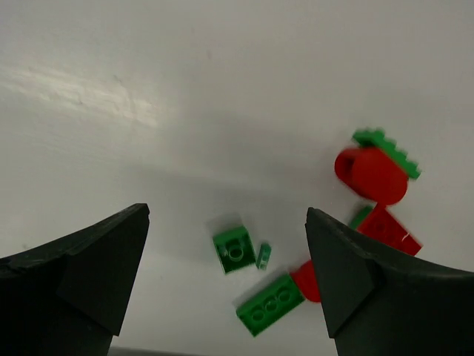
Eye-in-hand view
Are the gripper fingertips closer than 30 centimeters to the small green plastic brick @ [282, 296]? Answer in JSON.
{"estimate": true}
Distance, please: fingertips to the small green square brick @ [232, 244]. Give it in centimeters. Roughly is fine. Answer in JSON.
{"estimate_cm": 12}
